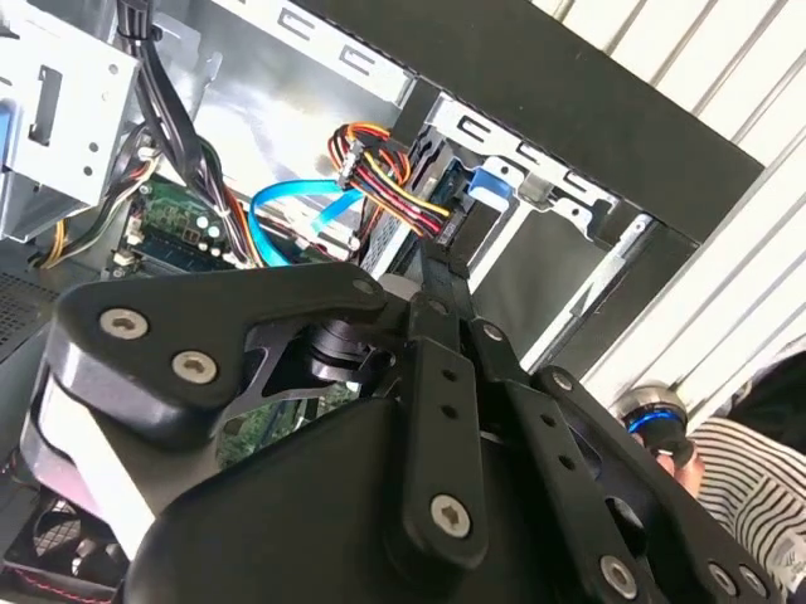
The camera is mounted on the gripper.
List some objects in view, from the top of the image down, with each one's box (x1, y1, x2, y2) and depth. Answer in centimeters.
1. black cable bundle: [117, 0, 253, 263]; 21.6 cm
2. multicolored cable bundle: [327, 122, 450, 240]; 20.1 cm
3. black cable bundle: [30, 123, 147, 268]; 29.9 cm
4. green circuit board: [142, 181, 225, 245]; 34.6 cm
5. green circuit board: [217, 384, 358, 468]; 45.2 cm
6. black cooling fan: [5, 495, 128, 601]; 34.0 cm

